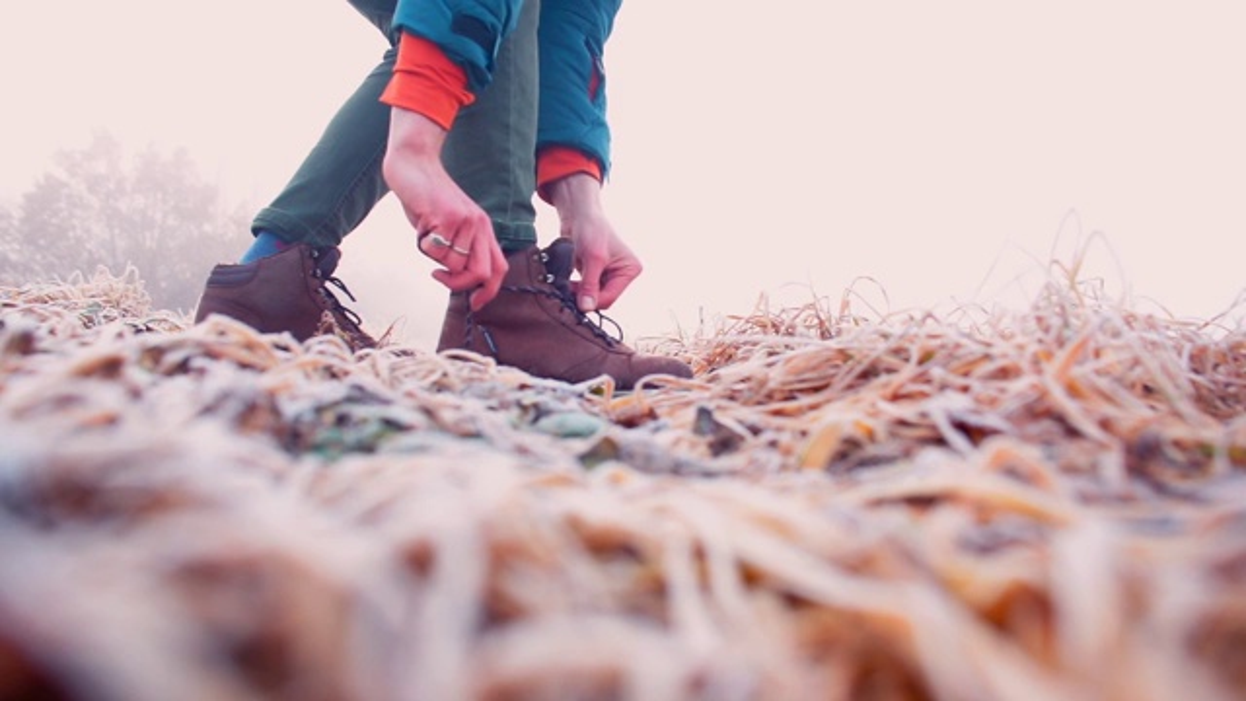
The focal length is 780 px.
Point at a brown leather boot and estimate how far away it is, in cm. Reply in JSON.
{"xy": [548, 326], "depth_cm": 82.1}
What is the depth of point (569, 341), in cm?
82.2
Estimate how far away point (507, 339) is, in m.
0.82
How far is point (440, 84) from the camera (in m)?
0.74
